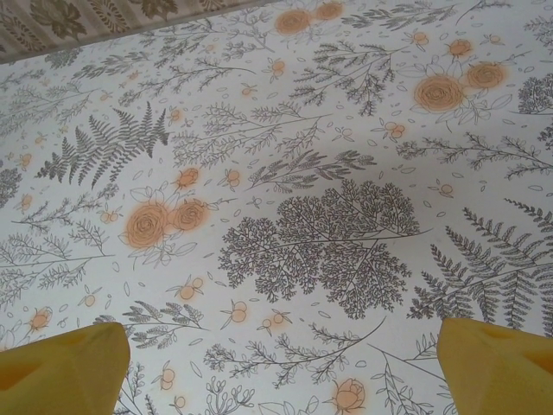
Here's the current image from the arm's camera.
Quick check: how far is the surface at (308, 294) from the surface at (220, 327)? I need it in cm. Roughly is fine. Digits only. 7
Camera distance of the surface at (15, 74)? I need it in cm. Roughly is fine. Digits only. 45
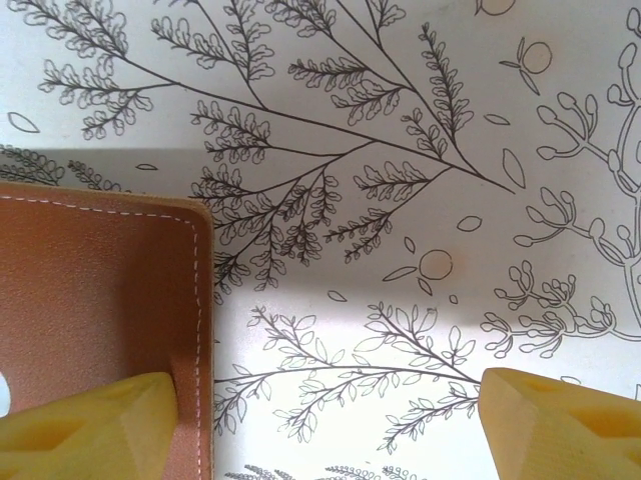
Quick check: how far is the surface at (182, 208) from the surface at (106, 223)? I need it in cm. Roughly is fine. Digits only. 2
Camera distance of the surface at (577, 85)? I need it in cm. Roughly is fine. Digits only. 9
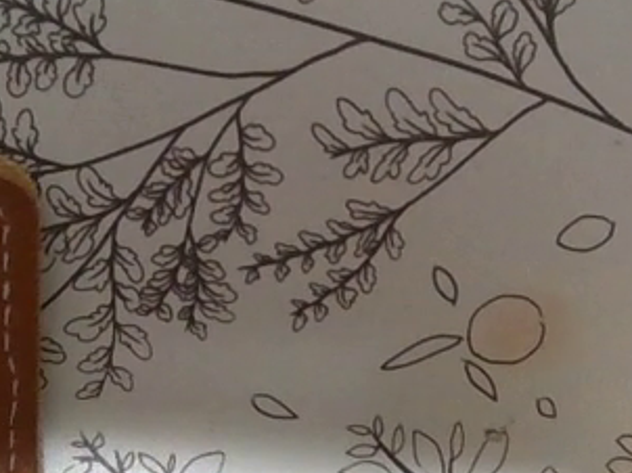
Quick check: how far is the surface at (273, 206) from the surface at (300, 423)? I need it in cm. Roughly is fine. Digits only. 3
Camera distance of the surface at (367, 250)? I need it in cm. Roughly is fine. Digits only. 9
